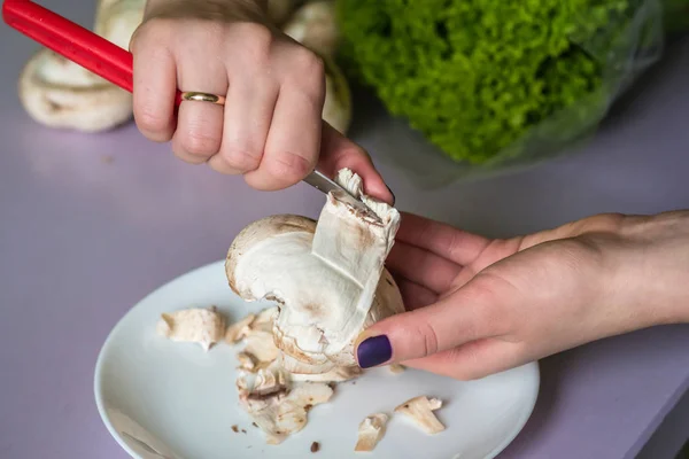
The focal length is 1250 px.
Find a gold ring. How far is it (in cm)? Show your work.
Location: (203, 98)
Opposite edges: (182, 94), (224, 100)
Span in the image = sqrt((224 - 182)^2 + (100 - 94)^2) = 42 px
Actual span: about 1.8 cm
Depth = focal length * actual span / span in the image = 1250 * 1.8 / 42 = 53.6 cm
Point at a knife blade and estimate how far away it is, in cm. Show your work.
Location: (334, 189)
Opposite edges: (308, 174), (372, 212)
Span in the image = sqrt((372 - 308)^2 + (212 - 174)^2) = 74 px
Actual span: about 3.4 cm
Depth = focal length * actual span / span in the image = 1250 * 3.4 / 74 = 57.4 cm
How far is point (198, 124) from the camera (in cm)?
53.9
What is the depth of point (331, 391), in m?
0.586
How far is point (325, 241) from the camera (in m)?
0.559
